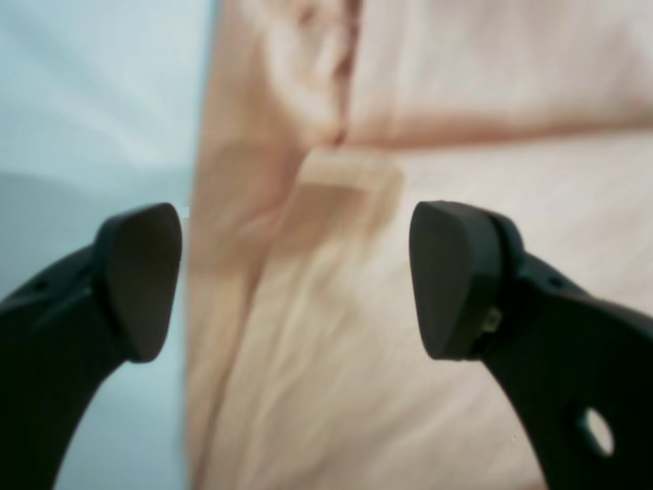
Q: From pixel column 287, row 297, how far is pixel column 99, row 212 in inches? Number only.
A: 3.5
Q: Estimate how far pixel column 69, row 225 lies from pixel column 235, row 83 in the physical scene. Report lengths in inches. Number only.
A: 3.7
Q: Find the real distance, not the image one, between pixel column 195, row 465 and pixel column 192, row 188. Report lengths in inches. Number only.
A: 5.3
